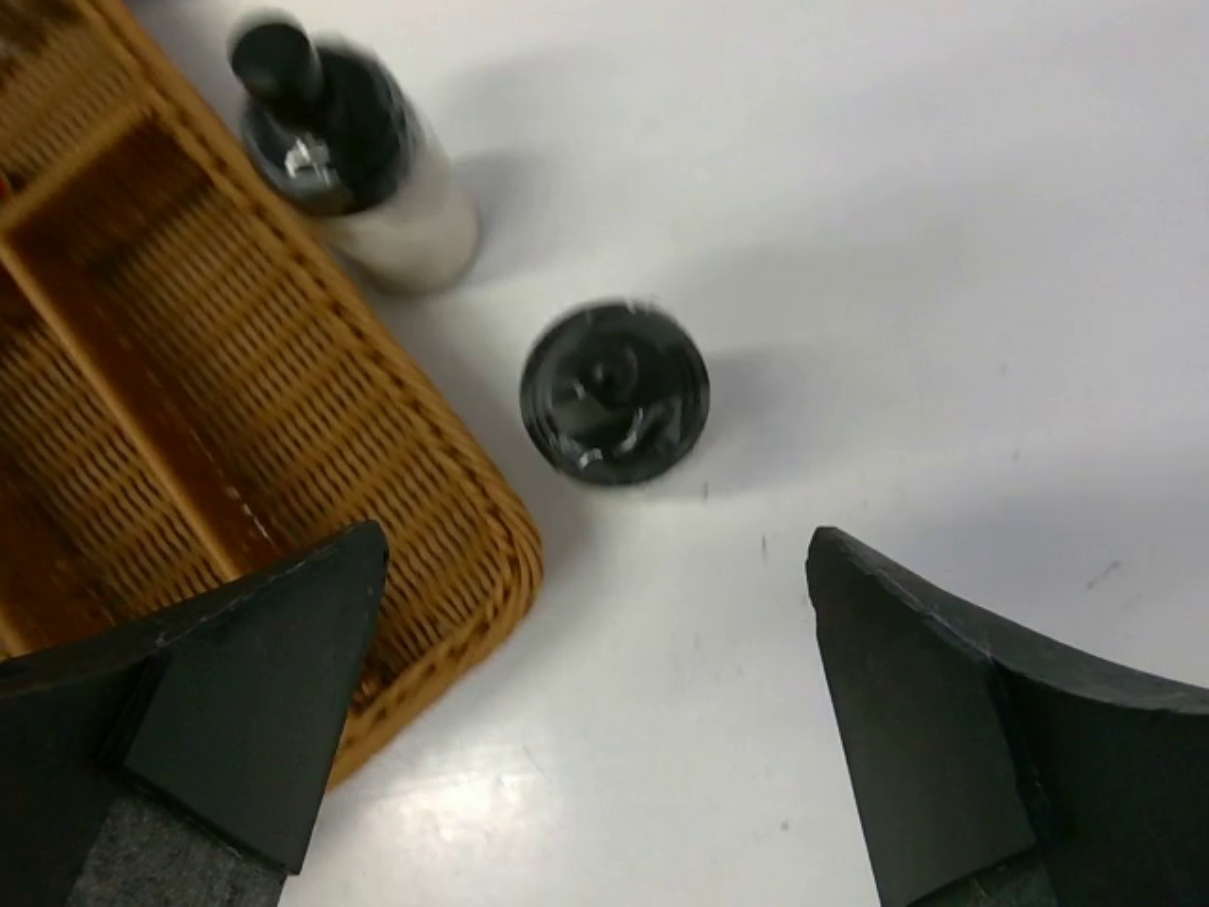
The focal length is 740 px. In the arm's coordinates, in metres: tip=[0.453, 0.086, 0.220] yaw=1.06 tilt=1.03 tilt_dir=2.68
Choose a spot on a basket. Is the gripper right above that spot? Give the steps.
Basket: pixel (212, 407)
Going straight down, the gripper lands at: (649, 556)
Offset right in the image ~ -0.204 m
Offset up in the image ~ 0.069 m
Image right, in the arm's axes = (cos(yaw), sin(yaw)) = (cos(1.06), sin(1.06)) = (0.489, 0.872)
Image up, in the arm's axes = (-sin(yaw), cos(yaw)) = (-0.872, 0.489)
Move = offset right * image right + offset up * image up = -0.204 * (0.489, 0.872) + 0.069 * (-0.872, 0.489) = (-0.160, -0.144) m
Target = tip + move = (0.453, 0.086) + (-0.160, -0.144) = (0.293, -0.058) m
Distance to move = sqrt((-0.160)**2 + (-0.144)**2) = 0.215 m
Lined up (within 0.02 m)? 0.215 >= 0.02, so no
